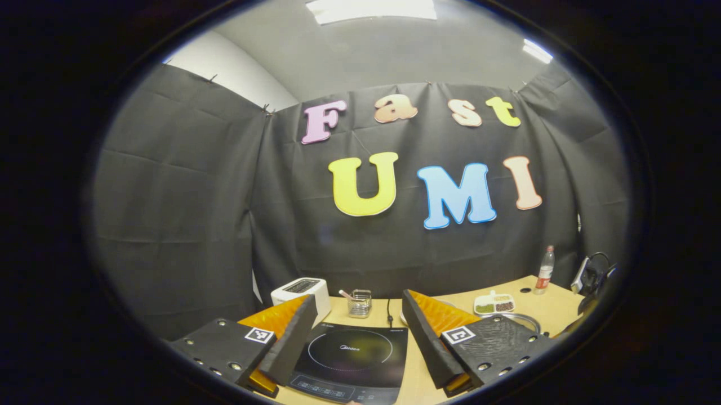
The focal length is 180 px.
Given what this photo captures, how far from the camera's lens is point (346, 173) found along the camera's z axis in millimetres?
900

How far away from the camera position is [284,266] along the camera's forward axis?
89.6 cm

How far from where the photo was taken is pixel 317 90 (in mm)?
2120

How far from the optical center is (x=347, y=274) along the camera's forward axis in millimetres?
825

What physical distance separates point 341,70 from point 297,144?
1.800 meters

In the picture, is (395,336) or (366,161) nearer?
(395,336)

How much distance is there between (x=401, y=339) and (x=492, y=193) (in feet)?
2.647

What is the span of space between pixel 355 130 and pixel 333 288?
979mm

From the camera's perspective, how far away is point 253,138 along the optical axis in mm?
1071

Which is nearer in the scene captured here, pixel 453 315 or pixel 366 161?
pixel 453 315

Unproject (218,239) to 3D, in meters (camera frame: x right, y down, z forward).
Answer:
(-0.754, 0.197, 0.722)

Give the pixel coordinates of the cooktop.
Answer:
(349, 360)

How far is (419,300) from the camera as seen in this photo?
124 millimetres

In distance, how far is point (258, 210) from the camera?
0.984m

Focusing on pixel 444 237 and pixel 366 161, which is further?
pixel 366 161

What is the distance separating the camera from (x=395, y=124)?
0.898 meters

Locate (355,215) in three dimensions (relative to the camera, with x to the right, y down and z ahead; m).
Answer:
(-0.026, 0.047, 0.863)

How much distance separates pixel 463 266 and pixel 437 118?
2.952 feet
